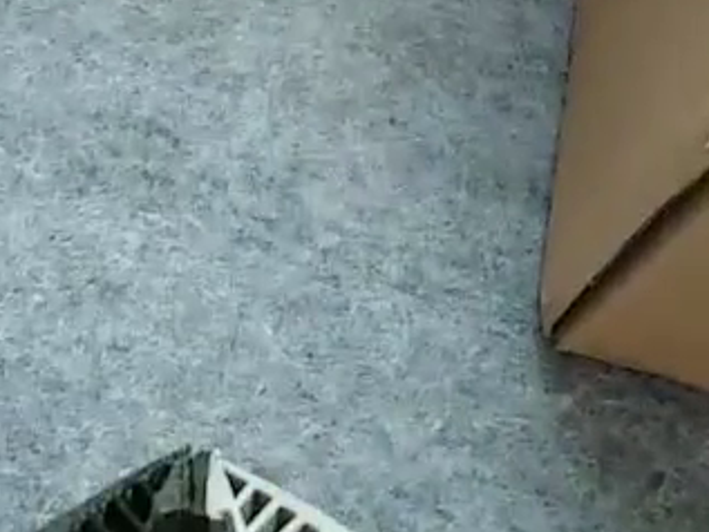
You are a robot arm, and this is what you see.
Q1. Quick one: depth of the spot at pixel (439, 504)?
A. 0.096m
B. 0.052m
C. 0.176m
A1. C

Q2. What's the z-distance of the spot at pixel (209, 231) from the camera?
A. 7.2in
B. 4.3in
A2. A

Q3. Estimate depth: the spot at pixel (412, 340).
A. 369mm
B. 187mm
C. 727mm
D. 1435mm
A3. B

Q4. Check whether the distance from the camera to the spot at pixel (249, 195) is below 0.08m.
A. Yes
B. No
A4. B

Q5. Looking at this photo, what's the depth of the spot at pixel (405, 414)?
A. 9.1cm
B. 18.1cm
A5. B

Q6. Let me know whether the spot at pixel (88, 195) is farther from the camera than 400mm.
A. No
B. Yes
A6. A

